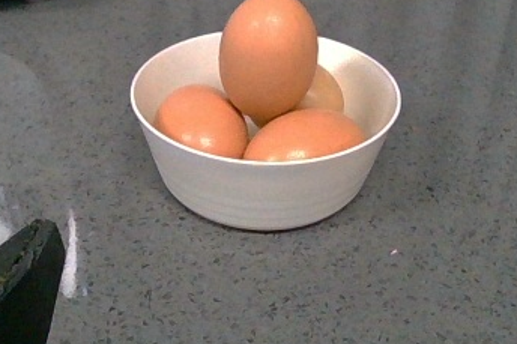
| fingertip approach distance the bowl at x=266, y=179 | 0.106 metres |
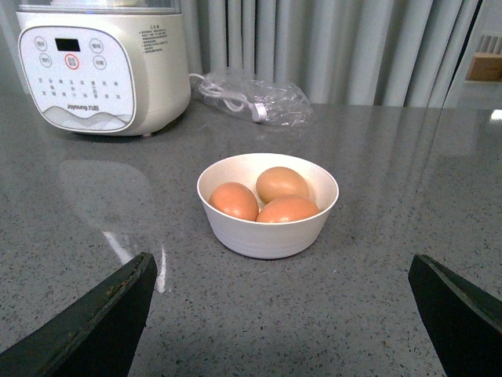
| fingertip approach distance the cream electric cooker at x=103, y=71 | 0.339 metres |
